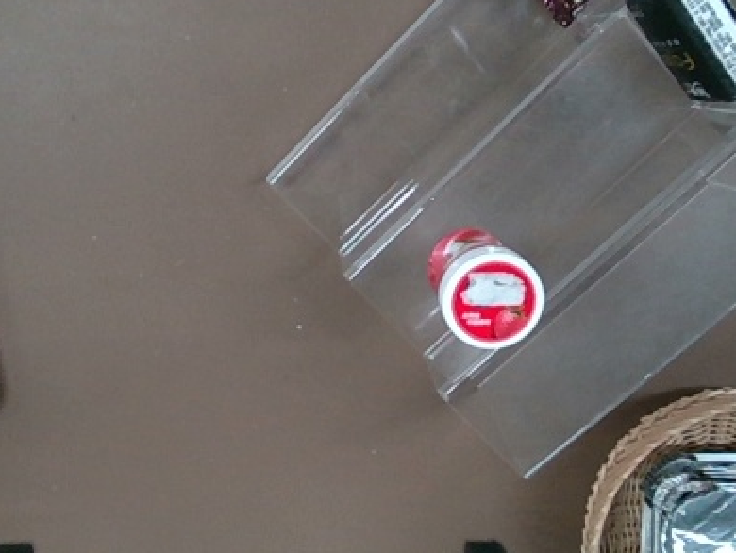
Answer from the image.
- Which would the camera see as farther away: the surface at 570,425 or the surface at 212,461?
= surface at 212,461
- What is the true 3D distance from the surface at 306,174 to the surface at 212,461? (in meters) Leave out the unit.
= 0.254
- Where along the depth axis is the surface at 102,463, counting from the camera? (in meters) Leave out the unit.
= 0.598
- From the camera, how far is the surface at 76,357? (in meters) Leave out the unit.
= 0.575
